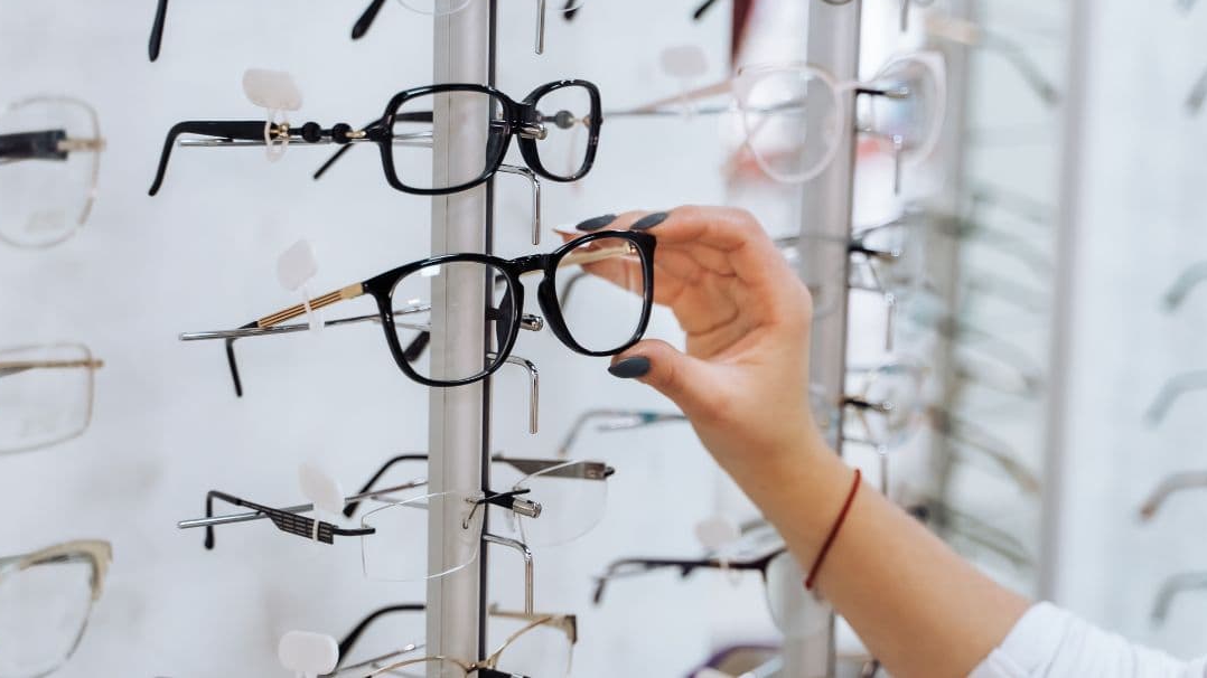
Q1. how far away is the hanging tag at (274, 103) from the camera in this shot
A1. I'd estimate 0.473 metres.

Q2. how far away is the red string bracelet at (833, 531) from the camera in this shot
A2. I'd estimate 0.597 metres.

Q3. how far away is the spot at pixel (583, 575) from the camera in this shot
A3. I'd estimate 0.654 metres.

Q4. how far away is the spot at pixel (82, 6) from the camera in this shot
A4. I'd estimate 0.470 metres.

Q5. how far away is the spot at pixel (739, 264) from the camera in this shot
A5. I'd estimate 0.576 metres.

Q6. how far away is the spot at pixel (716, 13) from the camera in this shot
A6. I'd estimate 0.657 metres.

